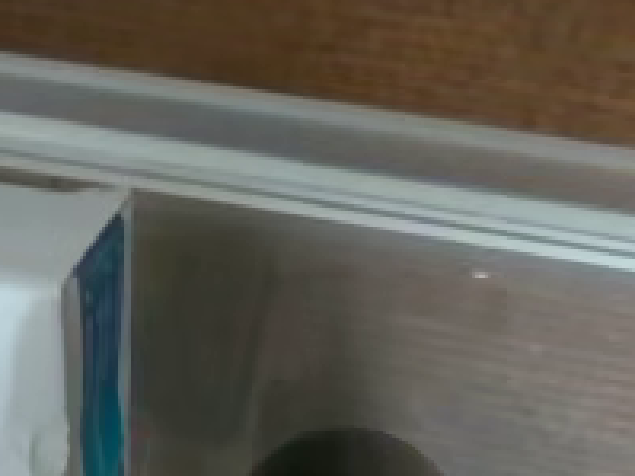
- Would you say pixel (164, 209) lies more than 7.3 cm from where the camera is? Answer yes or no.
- Yes.
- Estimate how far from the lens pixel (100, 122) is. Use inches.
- 6.9 in.
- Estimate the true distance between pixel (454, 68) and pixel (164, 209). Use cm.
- 5.3 cm.
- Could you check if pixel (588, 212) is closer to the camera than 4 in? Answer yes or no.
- No.
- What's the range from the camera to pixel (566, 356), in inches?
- 6.6 in.
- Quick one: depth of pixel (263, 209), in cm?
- 17.3 cm.
